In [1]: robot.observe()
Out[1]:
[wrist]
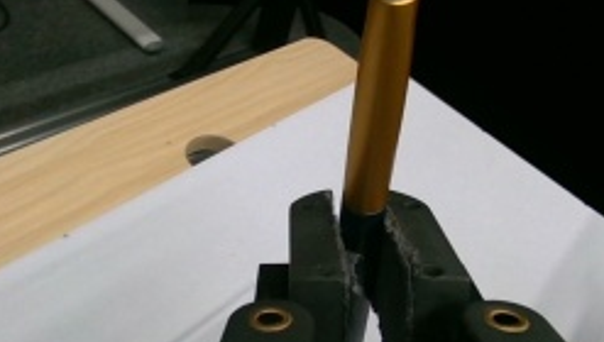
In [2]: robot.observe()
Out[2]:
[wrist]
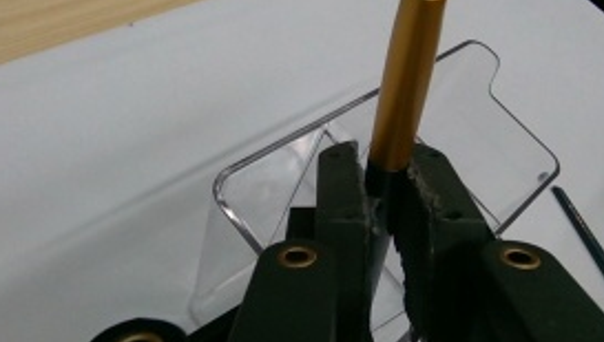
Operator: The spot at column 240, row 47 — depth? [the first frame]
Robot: 1.76 m
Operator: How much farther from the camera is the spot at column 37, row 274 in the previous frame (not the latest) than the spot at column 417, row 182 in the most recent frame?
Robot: 0.22 m
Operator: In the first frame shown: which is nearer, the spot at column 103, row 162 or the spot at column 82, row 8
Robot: the spot at column 103, row 162
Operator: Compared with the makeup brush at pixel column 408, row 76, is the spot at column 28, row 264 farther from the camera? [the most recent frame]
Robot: yep
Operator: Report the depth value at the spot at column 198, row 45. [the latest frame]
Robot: 0.28 m
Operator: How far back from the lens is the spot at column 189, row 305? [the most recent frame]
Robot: 0.20 m
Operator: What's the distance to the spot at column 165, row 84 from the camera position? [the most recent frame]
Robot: 0.26 m
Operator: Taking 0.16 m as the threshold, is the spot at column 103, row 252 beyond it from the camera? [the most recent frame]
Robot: yep
